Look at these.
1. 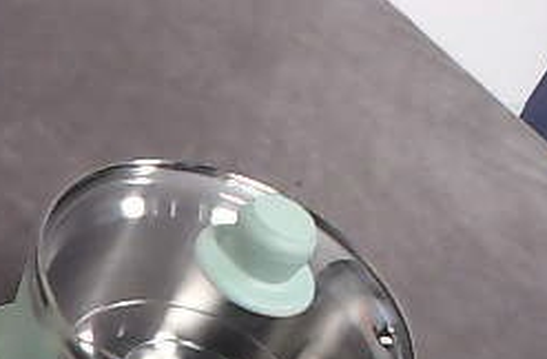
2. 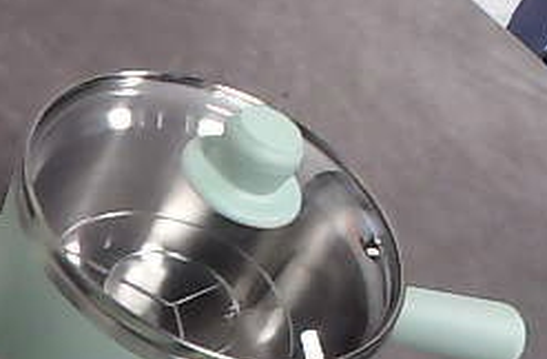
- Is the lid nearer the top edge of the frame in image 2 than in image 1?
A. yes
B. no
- A
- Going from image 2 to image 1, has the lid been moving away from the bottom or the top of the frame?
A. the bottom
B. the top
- B
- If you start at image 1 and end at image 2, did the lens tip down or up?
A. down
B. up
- A
